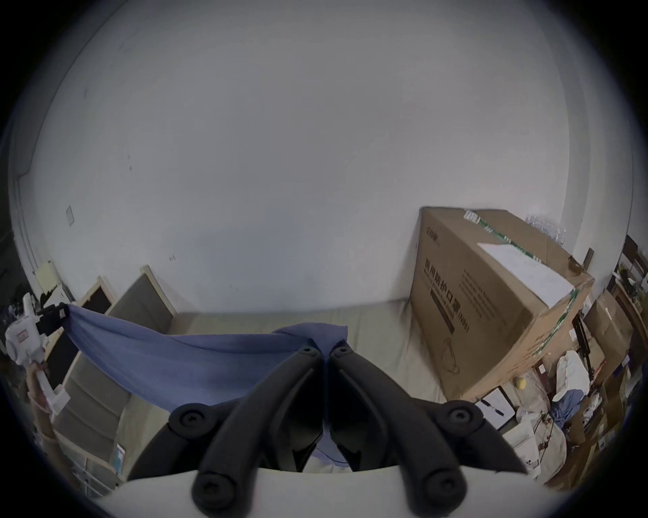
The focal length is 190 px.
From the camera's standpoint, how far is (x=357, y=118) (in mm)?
545

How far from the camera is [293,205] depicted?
71.8 cm

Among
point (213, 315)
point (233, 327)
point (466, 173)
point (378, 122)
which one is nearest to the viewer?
point (378, 122)

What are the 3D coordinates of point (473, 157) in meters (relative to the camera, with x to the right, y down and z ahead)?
(0.643, -0.435, 0.582)

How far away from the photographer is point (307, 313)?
96.2 centimetres

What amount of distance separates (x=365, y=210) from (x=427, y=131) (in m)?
0.410

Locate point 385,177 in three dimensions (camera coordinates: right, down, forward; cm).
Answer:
(23.4, -30.8, 65.7)

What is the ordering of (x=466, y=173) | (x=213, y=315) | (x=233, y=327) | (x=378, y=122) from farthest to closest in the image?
(x=213, y=315) → (x=233, y=327) → (x=466, y=173) → (x=378, y=122)

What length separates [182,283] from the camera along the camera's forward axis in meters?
0.921

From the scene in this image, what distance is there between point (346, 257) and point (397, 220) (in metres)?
0.273

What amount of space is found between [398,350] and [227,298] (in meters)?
0.904

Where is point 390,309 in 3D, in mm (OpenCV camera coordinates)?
(342, 253, 920)

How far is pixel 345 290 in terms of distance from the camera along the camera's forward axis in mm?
934

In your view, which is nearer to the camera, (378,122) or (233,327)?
(378,122)

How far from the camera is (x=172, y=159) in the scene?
0.578 m

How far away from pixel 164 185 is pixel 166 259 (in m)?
0.417

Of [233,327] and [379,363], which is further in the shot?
[233,327]

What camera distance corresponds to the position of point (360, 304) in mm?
980

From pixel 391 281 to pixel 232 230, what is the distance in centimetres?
78.0

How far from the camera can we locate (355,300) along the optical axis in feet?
3.186

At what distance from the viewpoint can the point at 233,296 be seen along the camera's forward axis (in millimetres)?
957

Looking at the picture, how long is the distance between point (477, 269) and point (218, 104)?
1.009 m

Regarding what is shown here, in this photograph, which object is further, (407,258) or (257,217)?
(407,258)
